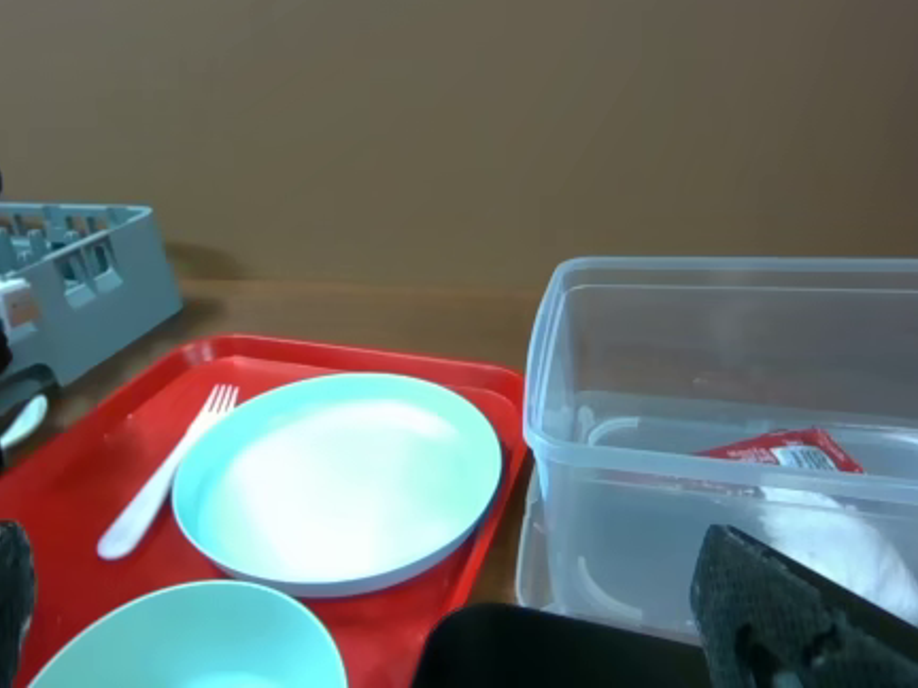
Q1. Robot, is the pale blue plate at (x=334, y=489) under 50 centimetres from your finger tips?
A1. yes

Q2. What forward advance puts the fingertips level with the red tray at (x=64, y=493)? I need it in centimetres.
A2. around 26.2 centimetres

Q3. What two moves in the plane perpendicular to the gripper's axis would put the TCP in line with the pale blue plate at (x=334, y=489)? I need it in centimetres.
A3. 1.8 centimetres to the left, 18.8 centimetres down

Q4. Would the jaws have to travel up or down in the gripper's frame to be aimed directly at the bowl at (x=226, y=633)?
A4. down

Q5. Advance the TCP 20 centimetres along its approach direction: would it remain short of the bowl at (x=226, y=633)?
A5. no

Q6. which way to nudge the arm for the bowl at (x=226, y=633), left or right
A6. left

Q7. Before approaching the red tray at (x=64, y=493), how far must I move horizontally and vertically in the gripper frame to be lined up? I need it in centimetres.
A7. 18.5 centimetres to the left, 21.0 centimetres down

